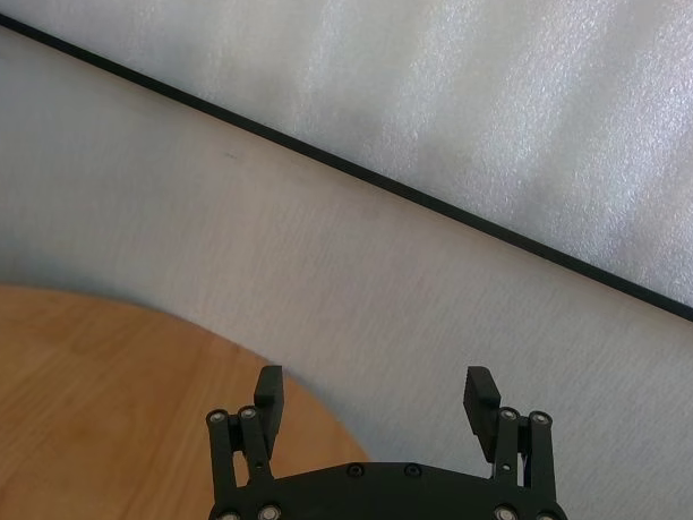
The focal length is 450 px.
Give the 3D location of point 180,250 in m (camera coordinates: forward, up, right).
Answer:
(0.517, 0.011, -0.192)

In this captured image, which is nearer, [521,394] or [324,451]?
[324,451]

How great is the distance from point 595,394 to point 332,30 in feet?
1.450

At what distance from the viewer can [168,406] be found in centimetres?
40.1

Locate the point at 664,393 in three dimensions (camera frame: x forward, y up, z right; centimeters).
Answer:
(44.1, -13.3, 31.7)

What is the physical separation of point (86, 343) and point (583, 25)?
0.529 metres

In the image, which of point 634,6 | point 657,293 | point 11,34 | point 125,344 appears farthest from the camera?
point 11,34

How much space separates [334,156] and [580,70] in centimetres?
22.1

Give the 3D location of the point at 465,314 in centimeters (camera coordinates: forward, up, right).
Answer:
(46.4, -5.6, 12.4)

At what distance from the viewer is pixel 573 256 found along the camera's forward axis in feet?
1.333

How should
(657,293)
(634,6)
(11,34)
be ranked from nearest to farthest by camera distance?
(634,6) < (657,293) < (11,34)

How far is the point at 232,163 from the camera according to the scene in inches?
18.76

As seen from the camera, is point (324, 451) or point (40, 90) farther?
point (40, 90)

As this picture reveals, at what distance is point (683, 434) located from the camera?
1.468 ft

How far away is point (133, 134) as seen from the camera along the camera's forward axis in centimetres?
49.2

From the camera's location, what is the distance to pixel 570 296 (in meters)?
0.437

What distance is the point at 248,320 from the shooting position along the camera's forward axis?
521 mm

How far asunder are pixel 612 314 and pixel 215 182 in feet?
1.402

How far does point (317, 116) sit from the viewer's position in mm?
424

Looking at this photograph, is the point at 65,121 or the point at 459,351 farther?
the point at 65,121

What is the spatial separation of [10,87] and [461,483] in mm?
631

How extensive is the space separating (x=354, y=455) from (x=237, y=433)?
327 millimetres

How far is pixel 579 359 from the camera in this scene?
17.74 inches
